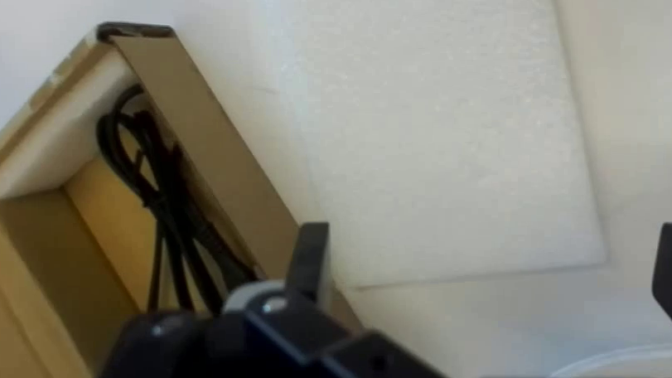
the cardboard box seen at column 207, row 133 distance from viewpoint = 11.2 in
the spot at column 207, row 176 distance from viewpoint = 10.6 in
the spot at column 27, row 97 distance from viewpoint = 14.4 in
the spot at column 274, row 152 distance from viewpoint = 11.6 in
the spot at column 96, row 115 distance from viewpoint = 11.9 in
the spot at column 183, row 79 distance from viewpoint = 11.5 in
